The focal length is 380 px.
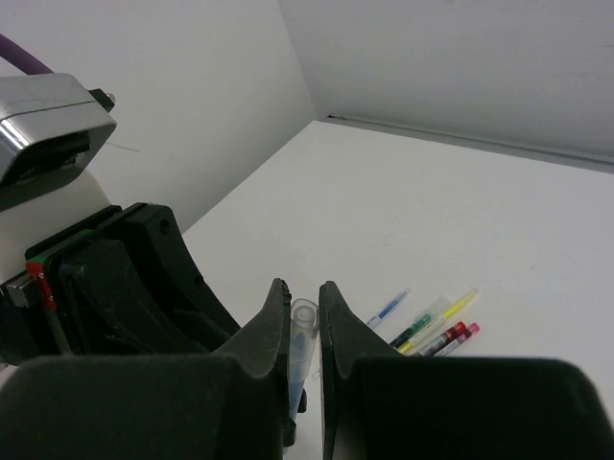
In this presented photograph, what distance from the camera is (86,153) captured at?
0.458 feet

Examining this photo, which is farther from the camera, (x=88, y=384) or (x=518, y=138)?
(x=518, y=138)

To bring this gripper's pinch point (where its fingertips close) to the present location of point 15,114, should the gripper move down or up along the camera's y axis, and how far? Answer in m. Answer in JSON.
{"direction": "up", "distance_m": 0.057}

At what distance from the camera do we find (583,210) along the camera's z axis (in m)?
0.456

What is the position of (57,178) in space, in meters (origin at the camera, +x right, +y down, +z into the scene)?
(-0.096, -0.020, 0.140)

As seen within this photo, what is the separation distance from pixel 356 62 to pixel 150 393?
2.641 feet

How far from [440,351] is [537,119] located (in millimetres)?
412

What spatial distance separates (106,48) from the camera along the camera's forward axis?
23.53 inches

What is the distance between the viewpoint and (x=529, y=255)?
43.7cm

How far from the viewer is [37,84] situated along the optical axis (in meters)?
0.119

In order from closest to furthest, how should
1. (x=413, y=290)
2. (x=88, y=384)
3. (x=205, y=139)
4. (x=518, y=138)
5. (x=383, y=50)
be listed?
(x=88, y=384), (x=413, y=290), (x=518, y=138), (x=383, y=50), (x=205, y=139)

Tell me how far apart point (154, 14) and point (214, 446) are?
75.6 centimetres

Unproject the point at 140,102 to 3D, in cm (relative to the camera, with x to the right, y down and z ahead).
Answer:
(-30.1, -23.0, 65.8)

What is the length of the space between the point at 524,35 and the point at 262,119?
521mm

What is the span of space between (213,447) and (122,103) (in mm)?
727

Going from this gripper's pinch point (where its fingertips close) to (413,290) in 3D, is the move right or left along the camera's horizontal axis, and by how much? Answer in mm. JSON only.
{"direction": "right", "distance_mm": 125}

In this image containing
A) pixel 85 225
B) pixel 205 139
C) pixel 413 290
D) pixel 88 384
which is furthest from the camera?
pixel 205 139

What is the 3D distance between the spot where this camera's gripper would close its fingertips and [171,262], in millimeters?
67

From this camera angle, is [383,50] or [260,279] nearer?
[260,279]

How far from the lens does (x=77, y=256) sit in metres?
0.139

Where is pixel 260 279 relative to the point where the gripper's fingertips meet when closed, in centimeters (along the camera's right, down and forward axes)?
(-7.3, 4.5, 40.1)

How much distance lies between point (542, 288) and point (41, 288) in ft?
1.448

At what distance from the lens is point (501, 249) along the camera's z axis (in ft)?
1.491

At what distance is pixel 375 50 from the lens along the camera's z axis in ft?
2.281

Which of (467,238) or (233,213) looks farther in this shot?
(233,213)

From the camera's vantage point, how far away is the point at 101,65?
60.0cm

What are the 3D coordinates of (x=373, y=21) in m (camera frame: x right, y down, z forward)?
(0.109, -0.372, 0.659)
